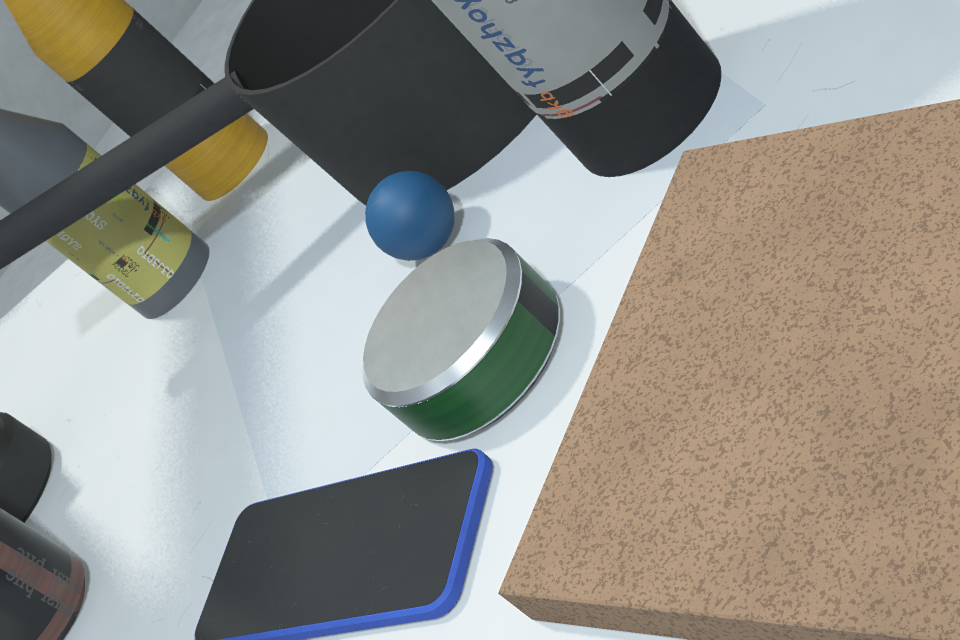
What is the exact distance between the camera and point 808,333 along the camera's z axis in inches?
18.34

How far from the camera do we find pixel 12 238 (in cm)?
75.0

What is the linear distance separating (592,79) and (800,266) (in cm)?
14.5

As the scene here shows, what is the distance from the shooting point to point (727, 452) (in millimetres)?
457

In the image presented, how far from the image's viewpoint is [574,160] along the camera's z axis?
662 mm

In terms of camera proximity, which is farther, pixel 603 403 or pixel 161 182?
pixel 161 182

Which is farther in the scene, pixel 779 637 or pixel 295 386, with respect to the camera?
pixel 295 386

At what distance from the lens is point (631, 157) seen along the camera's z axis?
618mm

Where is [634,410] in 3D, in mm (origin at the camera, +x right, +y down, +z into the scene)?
(54, 32, 498)

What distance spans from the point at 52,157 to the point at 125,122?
0.09 m

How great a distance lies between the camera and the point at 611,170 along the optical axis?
629mm

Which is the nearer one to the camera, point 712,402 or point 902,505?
point 902,505

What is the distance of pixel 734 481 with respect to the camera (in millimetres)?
448

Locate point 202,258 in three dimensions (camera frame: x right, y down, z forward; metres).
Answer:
(-0.166, -0.037, 0.857)

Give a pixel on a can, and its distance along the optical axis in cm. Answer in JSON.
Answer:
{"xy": [461, 339], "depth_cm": 56.8}

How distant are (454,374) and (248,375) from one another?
0.21 m

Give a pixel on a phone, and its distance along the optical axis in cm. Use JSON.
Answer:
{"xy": [350, 553], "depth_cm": 57.8}

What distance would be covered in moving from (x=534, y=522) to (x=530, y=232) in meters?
0.19

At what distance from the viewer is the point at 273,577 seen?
23.72 inches
